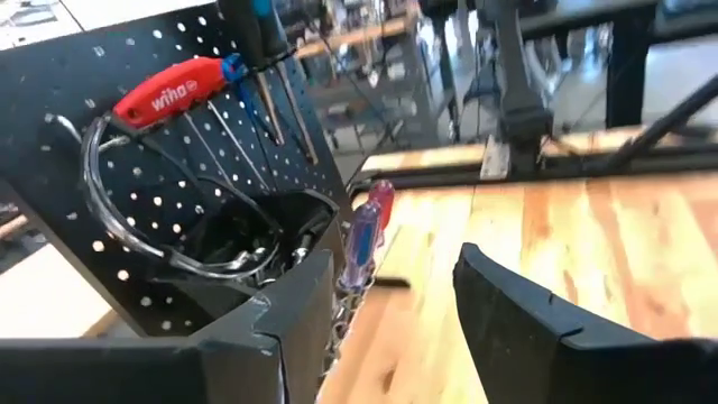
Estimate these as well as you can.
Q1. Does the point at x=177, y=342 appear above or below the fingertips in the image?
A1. below

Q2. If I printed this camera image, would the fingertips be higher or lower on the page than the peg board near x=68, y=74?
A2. lower

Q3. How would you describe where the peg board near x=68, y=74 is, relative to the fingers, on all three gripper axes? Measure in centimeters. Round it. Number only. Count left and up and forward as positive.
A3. 18, 6, 13

